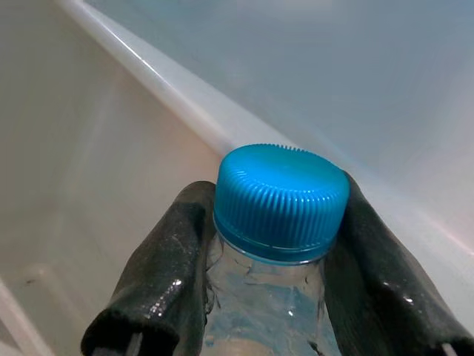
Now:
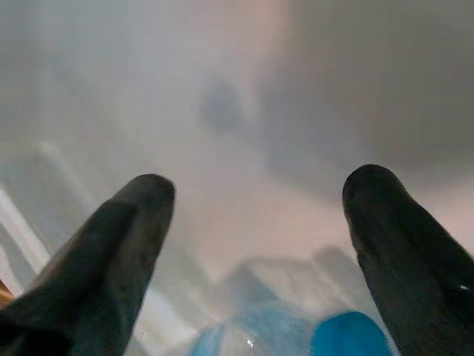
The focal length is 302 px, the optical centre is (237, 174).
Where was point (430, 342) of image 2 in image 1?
on the gripper
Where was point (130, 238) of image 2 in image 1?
on the gripper
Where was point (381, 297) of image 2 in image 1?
on the gripper
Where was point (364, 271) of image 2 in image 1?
on the gripper
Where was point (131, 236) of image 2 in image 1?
on the gripper
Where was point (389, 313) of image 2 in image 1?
on the gripper
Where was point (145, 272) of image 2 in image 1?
on the gripper
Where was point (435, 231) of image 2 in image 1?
on the gripper
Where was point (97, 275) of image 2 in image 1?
on the gripper
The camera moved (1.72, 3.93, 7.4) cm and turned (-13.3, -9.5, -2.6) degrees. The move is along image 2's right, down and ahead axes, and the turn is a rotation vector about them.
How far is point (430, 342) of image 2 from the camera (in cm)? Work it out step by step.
Same point in image 1: it moves with the camera, so can't triangulate
Depth by eye ~ 6.1 cm
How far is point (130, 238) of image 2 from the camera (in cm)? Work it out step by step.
Same point in image 1: it moves with the camera, so can't triangulate
Depth by eye ~ 6.8 cm
